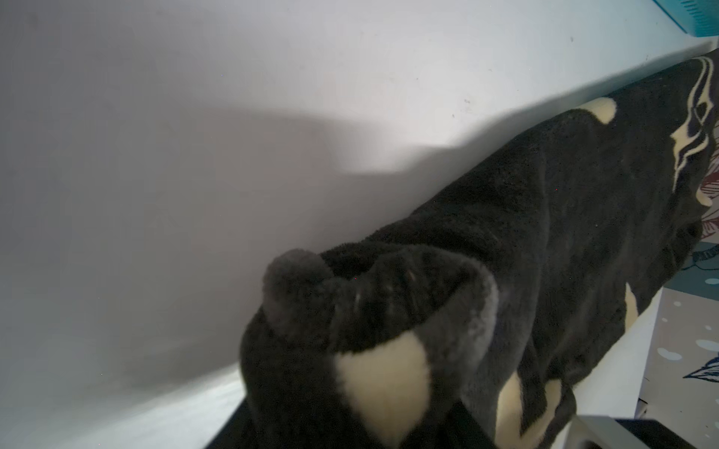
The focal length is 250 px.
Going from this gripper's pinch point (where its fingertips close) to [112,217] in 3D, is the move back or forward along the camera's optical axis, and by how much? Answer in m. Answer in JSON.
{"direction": "back", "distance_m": 0.022}

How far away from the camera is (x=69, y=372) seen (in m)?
0.075

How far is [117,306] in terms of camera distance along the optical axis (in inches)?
3.04

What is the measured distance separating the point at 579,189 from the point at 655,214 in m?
0.194

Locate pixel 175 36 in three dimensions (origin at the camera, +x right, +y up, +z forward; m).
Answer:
(-0.053, 0.050, 0.073)

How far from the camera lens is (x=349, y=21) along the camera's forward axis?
0.097 m

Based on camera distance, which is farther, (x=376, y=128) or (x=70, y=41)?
(x=376, y=128)

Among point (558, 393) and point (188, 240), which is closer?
point (188, 240)

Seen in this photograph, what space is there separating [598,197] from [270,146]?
241mm

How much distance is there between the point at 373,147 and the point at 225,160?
58mm

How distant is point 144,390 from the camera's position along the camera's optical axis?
0.279 ft

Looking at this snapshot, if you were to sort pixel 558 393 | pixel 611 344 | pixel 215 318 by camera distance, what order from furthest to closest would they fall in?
pixel 611 344 → pixel 558 393 → pixel 215 318

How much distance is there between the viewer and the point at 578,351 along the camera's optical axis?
0.713 ft

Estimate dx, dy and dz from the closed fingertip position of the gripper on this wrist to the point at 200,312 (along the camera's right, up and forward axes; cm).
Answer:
(-5.6, 2.0, -0.6)

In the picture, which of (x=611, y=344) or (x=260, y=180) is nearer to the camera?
(x=260, y=180)

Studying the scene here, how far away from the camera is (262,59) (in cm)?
8.5

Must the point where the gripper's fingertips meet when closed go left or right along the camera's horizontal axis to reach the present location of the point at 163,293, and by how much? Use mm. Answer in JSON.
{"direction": "left", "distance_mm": 64}

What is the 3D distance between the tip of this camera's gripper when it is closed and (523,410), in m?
0.139

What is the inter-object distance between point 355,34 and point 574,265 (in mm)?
214

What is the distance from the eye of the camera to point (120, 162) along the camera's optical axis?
0.236ft

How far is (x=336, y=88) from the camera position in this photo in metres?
0.098

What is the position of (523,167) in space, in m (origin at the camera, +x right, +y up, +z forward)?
(0.086, 0.026, 0.130)

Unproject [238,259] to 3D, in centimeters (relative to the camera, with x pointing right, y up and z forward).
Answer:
(-4.3, -1.3, 9.2)

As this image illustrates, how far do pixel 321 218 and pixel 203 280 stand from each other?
46mm

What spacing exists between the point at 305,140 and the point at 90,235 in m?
0.069

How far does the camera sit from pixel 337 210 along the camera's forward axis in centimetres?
10.6

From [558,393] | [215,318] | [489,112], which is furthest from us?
[558,393]
